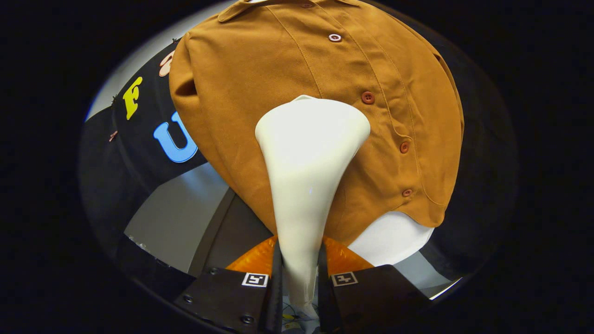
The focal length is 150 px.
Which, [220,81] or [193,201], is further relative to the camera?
[193,201]

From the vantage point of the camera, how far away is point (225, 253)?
5.19 inches

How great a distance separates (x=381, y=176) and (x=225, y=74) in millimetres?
241

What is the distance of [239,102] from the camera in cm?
14.4

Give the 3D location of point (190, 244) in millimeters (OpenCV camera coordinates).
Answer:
(-113, 84, 109)

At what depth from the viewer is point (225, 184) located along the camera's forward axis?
0.204 metres

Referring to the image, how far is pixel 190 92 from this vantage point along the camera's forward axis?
13.1 centimetres

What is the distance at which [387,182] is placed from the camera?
0.586 feet

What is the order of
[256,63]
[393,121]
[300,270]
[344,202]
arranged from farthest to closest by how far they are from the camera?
[344,202]
[393,121]
[256,63]
[300,270]

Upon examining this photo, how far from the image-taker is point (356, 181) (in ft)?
0.595

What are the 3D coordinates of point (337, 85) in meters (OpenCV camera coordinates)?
(0.041, -0.111, 0.137)

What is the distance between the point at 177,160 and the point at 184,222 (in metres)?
0.805

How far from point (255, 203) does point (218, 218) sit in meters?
0.053

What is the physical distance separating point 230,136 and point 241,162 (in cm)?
3.7

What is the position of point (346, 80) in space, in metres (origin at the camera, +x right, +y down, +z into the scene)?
(0.051, -0.118, 0.132)

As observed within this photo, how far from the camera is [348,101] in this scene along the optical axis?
0.480 feet

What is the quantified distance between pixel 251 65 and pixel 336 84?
10.0 cm

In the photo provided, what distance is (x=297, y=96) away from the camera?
14.6 cm

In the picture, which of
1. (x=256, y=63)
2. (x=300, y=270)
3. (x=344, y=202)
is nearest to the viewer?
(x=300, y=270)

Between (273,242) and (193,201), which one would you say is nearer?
(273,242)

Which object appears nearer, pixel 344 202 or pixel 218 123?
pixel 218 123

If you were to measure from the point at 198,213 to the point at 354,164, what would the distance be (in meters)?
0.209

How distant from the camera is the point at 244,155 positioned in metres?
0.166
